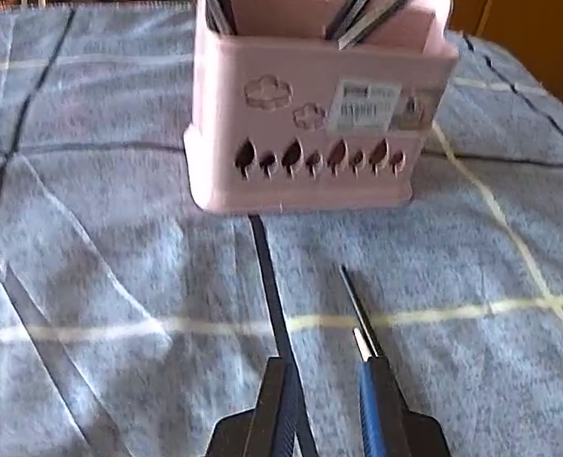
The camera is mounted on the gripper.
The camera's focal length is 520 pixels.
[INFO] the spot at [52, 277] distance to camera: 24.9 centimeters.
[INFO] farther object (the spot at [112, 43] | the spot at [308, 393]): The spot at [112, 43].
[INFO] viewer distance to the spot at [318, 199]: 32.2 centimeters.
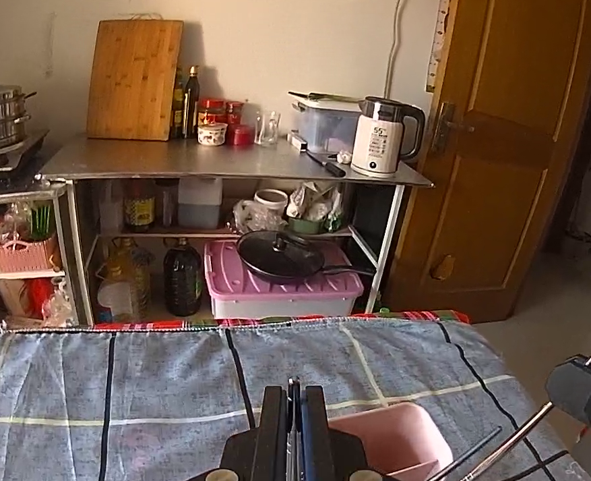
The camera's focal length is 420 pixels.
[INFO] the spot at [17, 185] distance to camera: 97.4 centimeters.
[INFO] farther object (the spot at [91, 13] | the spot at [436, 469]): The spot at [91, 13].
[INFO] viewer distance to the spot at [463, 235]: 159.8 centimeters.
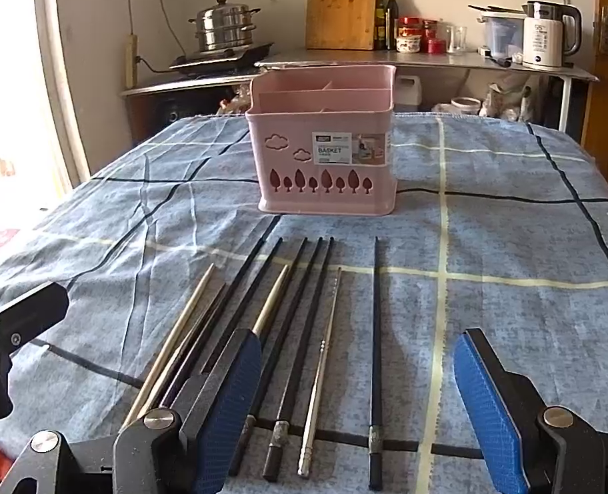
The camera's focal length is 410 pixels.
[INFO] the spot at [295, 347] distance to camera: 27.6 centimeters.
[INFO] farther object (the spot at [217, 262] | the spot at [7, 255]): The spot at [7, 255].
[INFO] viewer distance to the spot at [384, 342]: 26.8 centimeters.
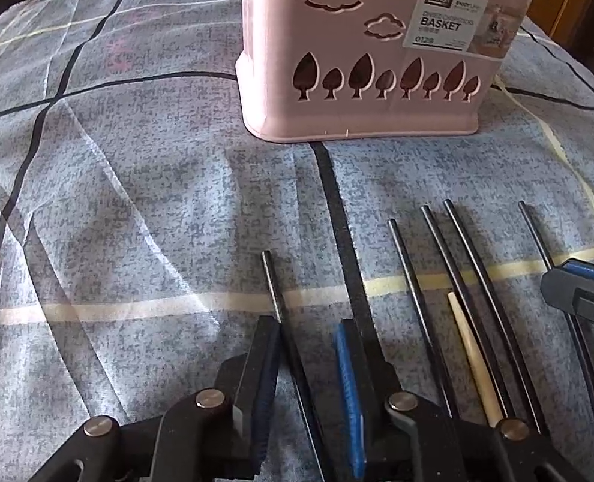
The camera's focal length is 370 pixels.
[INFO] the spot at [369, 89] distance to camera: 17.3 centimeters.
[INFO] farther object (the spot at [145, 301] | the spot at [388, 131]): The spot at [388, 131].
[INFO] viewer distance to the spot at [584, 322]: 13.4 centimeters.
